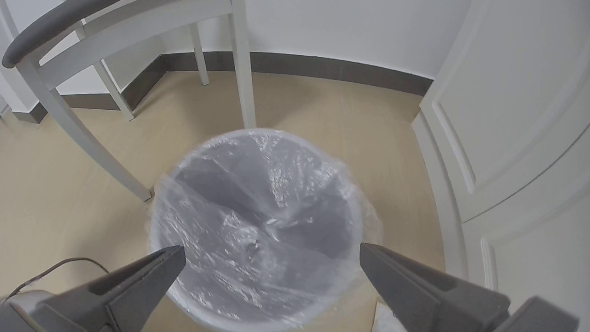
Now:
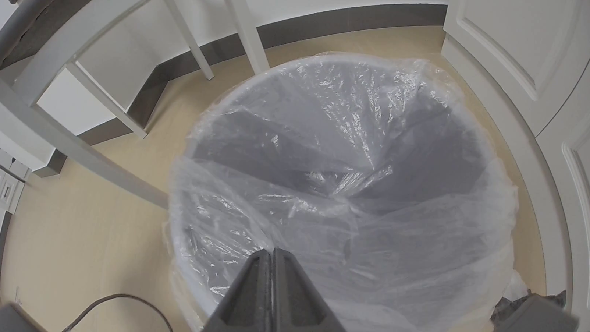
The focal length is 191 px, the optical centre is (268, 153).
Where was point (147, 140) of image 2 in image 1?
[132, 123]
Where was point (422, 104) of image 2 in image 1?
[331, 191]
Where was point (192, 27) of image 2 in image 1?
[202, 35]
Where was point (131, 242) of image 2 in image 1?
[97, 214]
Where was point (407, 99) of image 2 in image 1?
[323, 184]
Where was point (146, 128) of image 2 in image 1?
[134, 112]
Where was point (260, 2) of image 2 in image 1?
[269, 32]
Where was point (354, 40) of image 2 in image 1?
[339, 90]
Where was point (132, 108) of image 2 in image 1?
[127, 89]
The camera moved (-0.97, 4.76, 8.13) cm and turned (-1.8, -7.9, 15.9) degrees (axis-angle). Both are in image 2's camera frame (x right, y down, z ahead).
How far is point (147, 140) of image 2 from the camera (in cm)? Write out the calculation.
Same point in image 1: (132, 123)
Lens distortion: too large to triangulate
Estimated depth ≈ 60.3 cm
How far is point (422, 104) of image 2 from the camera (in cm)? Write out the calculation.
Same point in image 1: (331, 191)
Lens distortion: too large to triangulate
Estimated depth ≈ 11.7 cm
